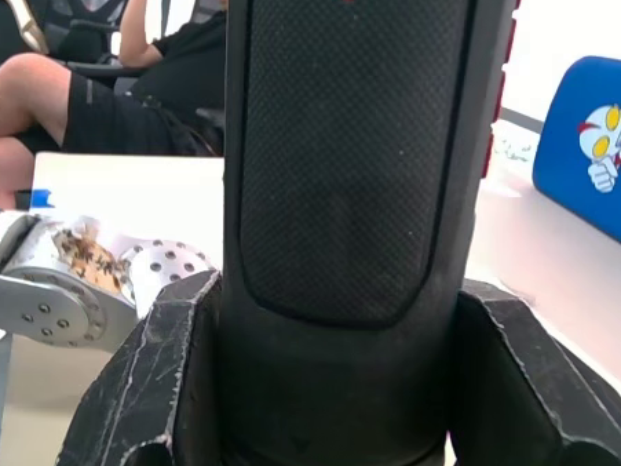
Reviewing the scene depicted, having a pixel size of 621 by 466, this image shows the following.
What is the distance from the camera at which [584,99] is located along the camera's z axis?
674 mm

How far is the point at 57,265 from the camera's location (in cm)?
24.2

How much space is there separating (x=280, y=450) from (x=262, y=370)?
0.012 m

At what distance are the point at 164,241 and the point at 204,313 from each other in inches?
8.57

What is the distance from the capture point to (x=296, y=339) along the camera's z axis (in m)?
0.070

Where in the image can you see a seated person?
(83, 94)

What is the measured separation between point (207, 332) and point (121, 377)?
0.053 ft

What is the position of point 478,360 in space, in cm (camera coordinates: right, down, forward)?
(2.2, 1.7, 7.3)

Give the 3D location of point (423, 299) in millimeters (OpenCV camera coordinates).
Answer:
(14, 8, 69)

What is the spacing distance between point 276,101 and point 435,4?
0.020 m

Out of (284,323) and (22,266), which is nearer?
(284,323)

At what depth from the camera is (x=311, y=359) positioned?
70mm

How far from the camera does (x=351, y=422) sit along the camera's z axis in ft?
0.238

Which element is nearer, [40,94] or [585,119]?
[585,119]

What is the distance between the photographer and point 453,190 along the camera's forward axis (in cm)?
6.5

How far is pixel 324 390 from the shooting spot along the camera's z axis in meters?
0.071

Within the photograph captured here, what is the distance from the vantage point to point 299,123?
6.2cm

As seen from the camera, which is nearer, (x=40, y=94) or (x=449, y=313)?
(x=449, y=313)
